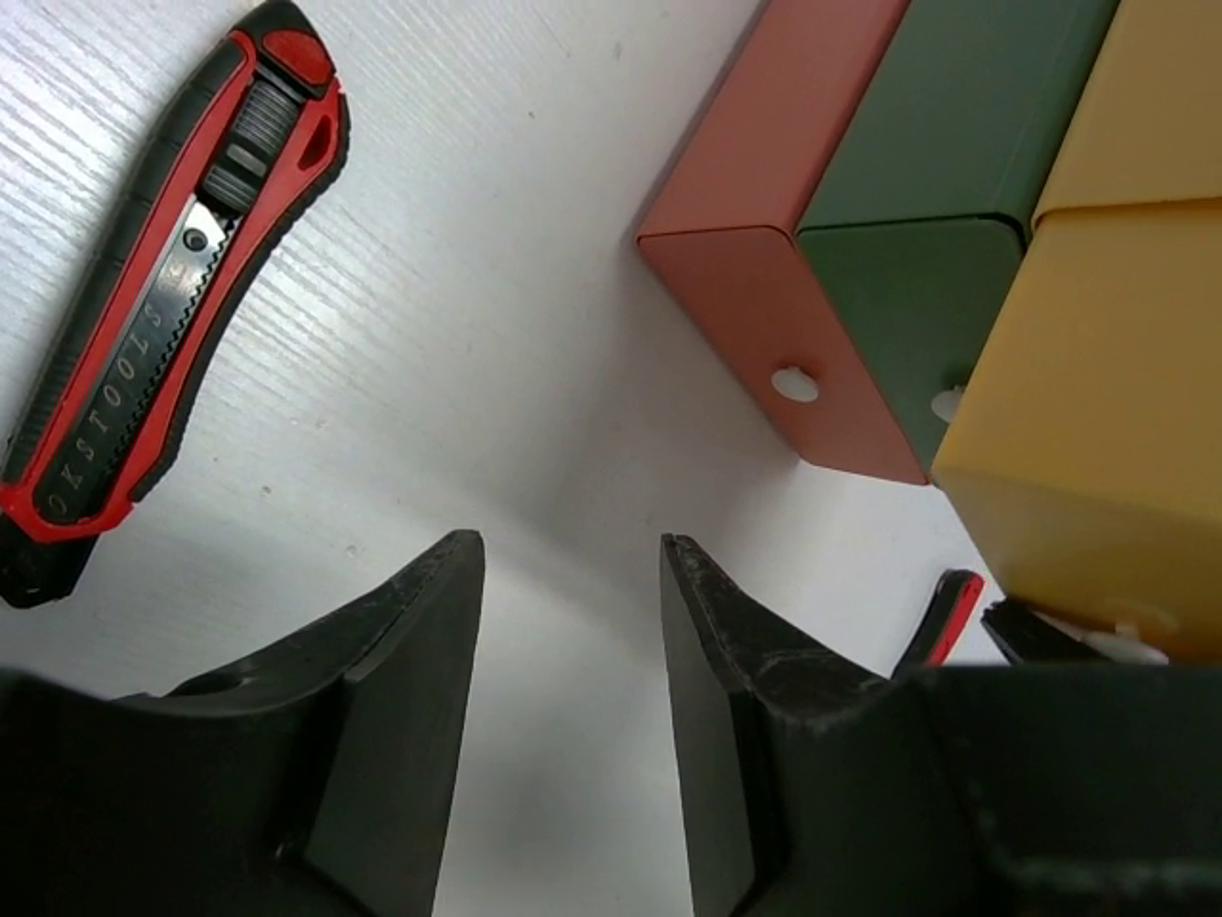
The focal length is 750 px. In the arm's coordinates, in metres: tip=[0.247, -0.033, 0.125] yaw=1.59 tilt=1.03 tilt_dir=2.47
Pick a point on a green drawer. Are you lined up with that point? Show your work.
Green drawer: at (913, 224)
Spot straight below the gripper: (309, 479)
Error right in the picture ~ 0.129 m
Error up in the picture ~ 0.075 m
Picture right, in the arm's axes = (cos(yaw), sin(yaw)) = (cos(1.59), sin(1.59)) = (-0.019, 1.000)
Picture up, in the arm's axes = (-sin(yaw), cos(yaw)) = (-1.000, -0.019)
Move = error right * picture right + error up * picture up = 0.129 * (-0.019, 1.000) + 0.075 * (-1.000, -0.019) = (-0.077, 0.128) m
New position = tip + move = (0.247, -0.033) + (-0.077, 0.128) = (0.170, 0.095) m
Length of the move = sqrt((-0.077)**2 + 0.128**2) = 0.149 m
Lined up (within 0.02 m)? 0.149 >= 0.02, so no
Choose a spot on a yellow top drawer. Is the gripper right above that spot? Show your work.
Yellow top drawer: at (1142, 142)
Spot straight below the gripper: (309, 479)
Error right in the picture ~ 0.129 m
Error up in the picture ~ 0.089 m
Picture right, in the arm's axes = (cos(yaw), sin(yaw)) = (cos(1.59), sin(1.59)) = (-0.019, 1.000)
Picture up, in the arm's axes = (-sin(yaw), cos(yaw)) = (-1.000, -0.019)
Move = error right * picture right + error up * picture up = 0.129 * (-0.019, 1.000) + 0.089 * (-1.000, -0.019) = (-0.091, 0.127) m
New position = tip + move = (0.247, -0.033) + (-0.091, 0.127) = (0.156, 0.094) m
Length of the move = sqrt((-0.091)**2 + 0.127**2) = 0.156 m
Lined up (within 0.02 m)? 0.156 >= 0.02, so no
